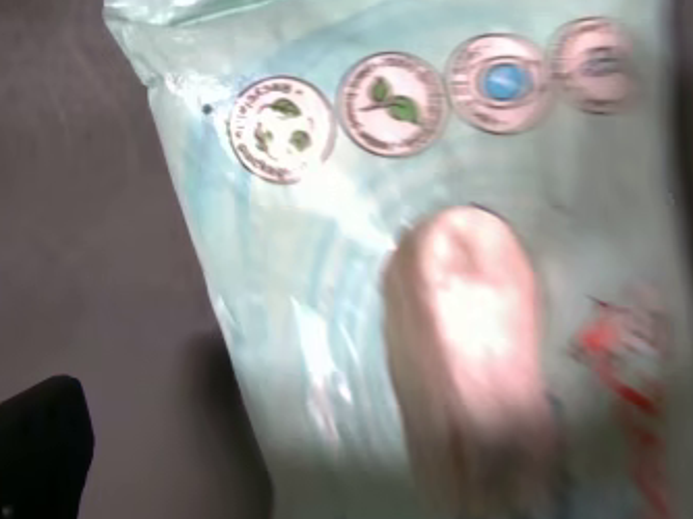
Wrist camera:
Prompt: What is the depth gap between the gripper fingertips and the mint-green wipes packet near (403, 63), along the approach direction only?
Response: Roughly 1.5 inches.

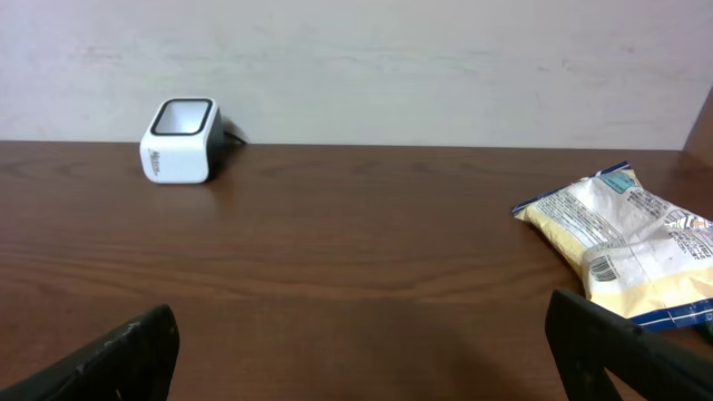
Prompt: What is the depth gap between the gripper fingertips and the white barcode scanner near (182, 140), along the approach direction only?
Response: Roughly 14.9 inches.

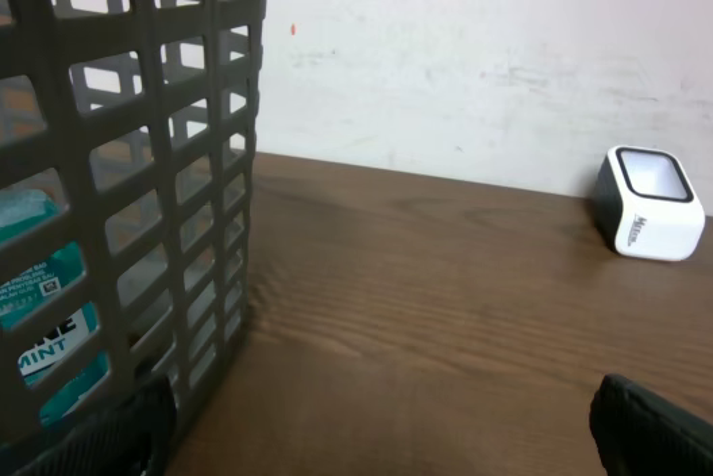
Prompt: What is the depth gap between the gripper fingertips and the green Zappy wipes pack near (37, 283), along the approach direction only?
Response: Roughly 2.8 inches.

